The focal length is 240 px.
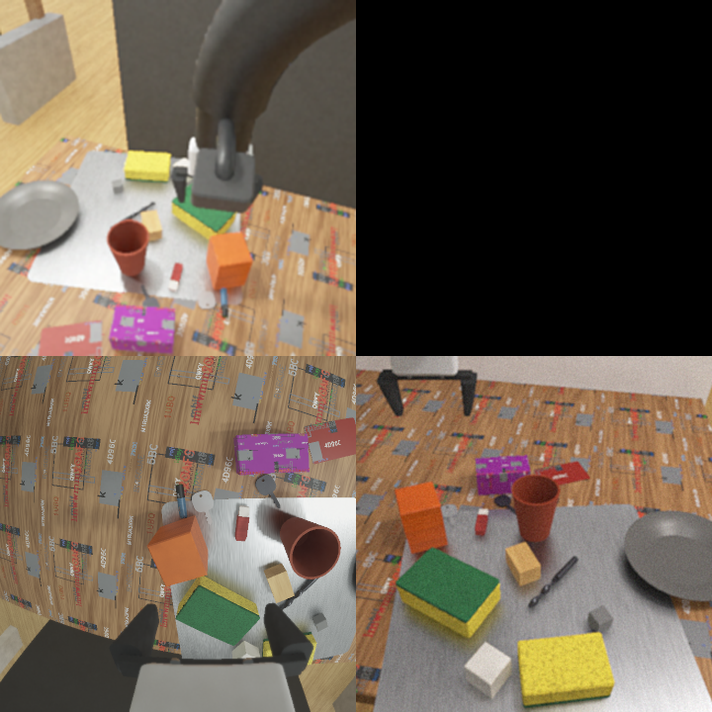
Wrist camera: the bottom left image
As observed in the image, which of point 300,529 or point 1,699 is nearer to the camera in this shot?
point 300,529

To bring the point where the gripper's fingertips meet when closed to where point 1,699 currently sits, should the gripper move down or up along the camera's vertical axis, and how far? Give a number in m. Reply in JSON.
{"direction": "down", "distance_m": 0.418}

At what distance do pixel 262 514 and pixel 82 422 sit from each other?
28.8 cm

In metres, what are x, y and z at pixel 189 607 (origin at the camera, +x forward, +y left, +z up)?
(0.325, -0.014, -0.104)

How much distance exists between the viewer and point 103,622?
16.04 inches

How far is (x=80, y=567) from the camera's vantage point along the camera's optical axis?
1.232 feet

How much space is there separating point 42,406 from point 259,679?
0.421 meters

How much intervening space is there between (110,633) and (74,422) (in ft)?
1.194

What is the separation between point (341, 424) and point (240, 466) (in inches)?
6.71

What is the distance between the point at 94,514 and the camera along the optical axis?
34.2 centimetres

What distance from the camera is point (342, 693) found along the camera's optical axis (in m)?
1.284

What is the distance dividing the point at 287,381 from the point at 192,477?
186 mm

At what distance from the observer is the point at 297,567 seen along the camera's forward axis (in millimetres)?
258

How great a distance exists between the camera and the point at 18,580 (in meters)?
0.413

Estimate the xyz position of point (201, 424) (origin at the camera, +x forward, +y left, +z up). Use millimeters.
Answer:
(282, -27, 140)

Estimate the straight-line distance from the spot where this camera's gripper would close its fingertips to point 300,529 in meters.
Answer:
0.159

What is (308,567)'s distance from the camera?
261 millimetres

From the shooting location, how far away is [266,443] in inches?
9.43

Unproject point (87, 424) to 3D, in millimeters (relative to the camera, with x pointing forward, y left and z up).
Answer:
(301, 134, 154)

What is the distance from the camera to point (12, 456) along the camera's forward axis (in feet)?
1.089

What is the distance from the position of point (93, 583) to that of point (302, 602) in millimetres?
349
